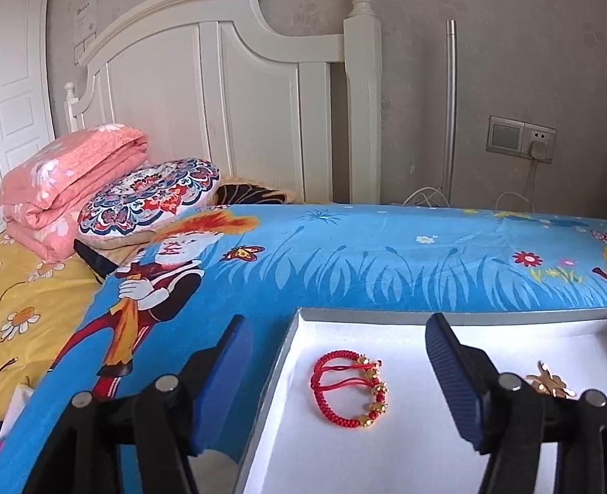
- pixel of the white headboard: <217, 87>
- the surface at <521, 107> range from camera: 55.1 centimetres
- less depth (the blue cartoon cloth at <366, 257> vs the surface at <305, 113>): the blue cartoon cloth at <366, 257>
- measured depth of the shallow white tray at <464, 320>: 20.9 centimetres
